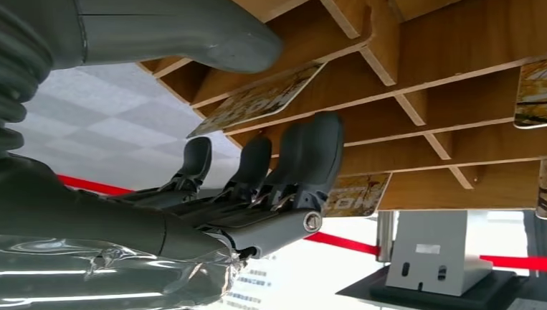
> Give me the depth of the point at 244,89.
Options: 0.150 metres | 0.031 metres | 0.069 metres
0.150 metres
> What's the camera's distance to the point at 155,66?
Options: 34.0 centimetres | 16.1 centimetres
16.1 centimetres
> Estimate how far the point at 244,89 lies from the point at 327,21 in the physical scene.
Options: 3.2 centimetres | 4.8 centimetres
4.8 centimetres
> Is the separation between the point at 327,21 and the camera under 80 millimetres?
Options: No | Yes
No
